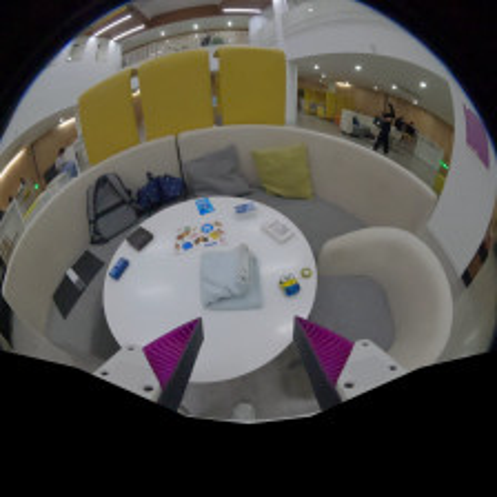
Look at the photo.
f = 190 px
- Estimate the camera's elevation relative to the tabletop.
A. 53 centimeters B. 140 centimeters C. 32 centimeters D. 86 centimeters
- A. 53 centimeters
